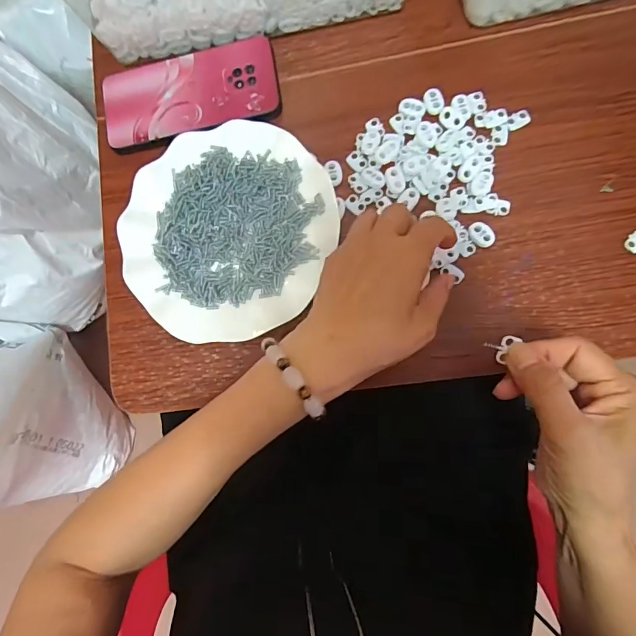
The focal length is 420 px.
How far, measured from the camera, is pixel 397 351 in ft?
0.85

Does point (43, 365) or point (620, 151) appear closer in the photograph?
point (620, 151)

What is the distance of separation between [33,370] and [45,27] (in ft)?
1.69

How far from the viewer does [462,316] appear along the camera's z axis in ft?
1.17

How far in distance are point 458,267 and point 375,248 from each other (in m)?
0.12

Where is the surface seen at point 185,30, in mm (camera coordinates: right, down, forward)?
(-120, -257, 394)

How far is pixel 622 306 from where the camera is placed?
1.138ft

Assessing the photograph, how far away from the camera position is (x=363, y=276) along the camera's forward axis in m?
0.26

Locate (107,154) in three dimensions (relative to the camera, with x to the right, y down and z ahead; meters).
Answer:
(-0.202, -0.155, 0.403)

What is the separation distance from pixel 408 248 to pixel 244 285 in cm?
15.6

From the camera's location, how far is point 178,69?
15.85 inches

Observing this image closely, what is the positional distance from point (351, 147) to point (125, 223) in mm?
208

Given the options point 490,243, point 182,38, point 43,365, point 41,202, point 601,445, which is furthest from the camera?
point 43,365

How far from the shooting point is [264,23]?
0.40 meters

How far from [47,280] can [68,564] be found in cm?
54.1

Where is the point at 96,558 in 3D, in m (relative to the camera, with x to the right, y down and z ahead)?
(-0.137, 0.149, 0.242)

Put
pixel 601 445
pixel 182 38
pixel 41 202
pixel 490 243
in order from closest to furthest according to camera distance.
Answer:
pixel 601 445 → pixel 490 243 → pixel 182 38 → pixel 41 202

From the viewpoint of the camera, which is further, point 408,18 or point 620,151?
point 408,18

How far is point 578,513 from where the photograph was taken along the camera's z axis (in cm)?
25.3

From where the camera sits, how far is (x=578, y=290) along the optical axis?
13.80 inches

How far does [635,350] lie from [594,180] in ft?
0.46

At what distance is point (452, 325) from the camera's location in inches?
14.08

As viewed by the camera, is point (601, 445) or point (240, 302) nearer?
point (601, 445)
